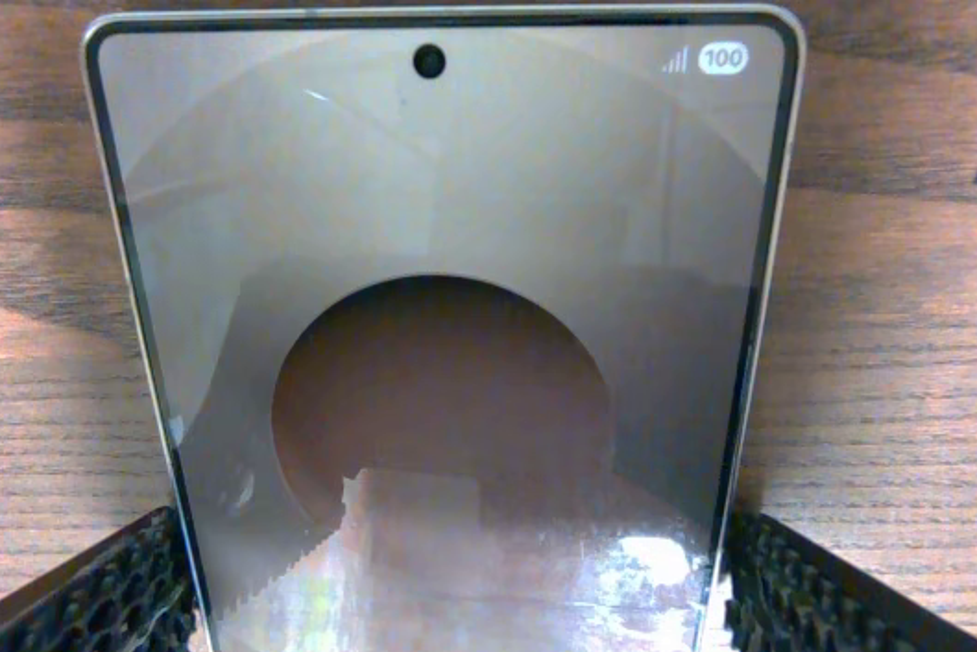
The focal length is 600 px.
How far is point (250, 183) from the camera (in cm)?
6.7
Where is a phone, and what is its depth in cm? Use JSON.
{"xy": [446, 196], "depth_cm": 6.7}
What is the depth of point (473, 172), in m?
0.07
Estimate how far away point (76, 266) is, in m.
0.08
